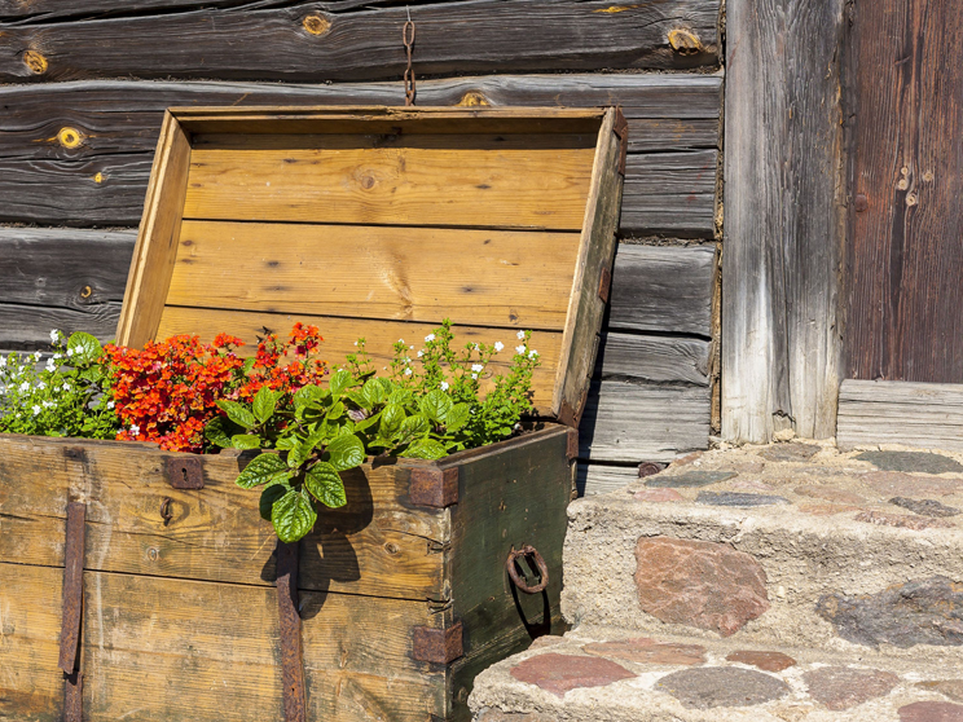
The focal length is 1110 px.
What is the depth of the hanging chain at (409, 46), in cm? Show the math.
Edges: (408, 7), (408, 106)
True size ≈ 30.0 cm
Size in pixels = 106 − 7 = 99 px
Distance = focal length × true size / size in pixels = 1110 × 30.0 / 99 = 336.4 cm
